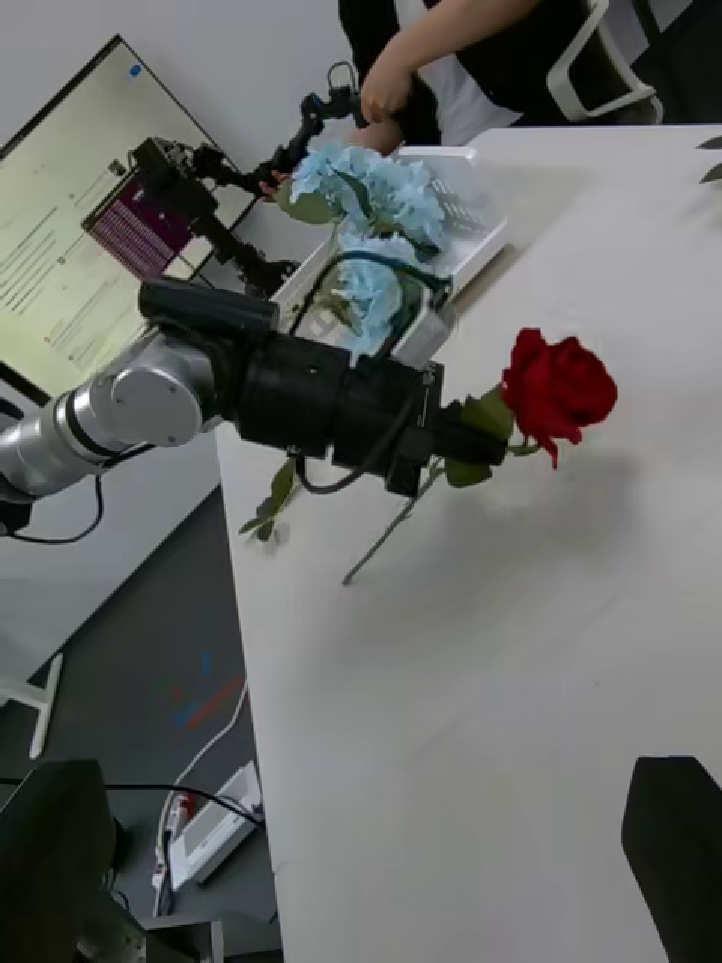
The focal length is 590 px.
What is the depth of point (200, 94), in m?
2.115
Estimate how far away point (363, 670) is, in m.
0.503
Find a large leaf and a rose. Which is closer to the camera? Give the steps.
Large leaf: at (309, 208), depth ≈ 92.1 cm
Rose: at (545, 393), depth ≈ 40.6 cm
Comparison: 40.6 < 92.1
Closer to the camera: rose
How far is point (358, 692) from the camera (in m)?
0.492
